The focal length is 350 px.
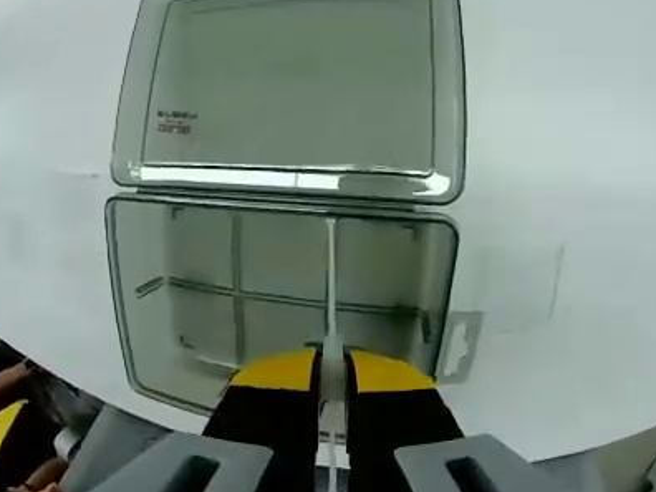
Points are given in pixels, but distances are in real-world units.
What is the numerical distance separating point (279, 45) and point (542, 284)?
189 mm

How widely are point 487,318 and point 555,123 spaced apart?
0.372 feet

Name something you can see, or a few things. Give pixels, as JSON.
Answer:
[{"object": "clear compartment box", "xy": [135, 290]}, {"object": "thin translucent plastic divider", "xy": [330, 290]}]

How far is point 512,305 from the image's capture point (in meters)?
0.18

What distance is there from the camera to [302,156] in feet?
0.49

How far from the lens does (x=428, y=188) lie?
0.13 m

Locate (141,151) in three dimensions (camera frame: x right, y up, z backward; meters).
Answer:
(-0.094, 0.045, -0.153)

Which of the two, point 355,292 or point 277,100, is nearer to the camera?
point 277,100

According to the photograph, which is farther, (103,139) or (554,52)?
(103,139)

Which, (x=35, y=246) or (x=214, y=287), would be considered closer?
(x=214, y=287)

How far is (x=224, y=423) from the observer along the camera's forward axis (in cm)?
7.3

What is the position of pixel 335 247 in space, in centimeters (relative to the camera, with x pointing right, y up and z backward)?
(0.4, -0.1, -18.1)

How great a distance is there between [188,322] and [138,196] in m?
0.10

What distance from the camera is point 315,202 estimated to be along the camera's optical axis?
140 millimetres

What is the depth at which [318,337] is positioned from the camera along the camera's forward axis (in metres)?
0.20

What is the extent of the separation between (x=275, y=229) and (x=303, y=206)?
0.156 feet

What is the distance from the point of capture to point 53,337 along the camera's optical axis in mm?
246

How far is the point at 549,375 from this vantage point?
0.18 m
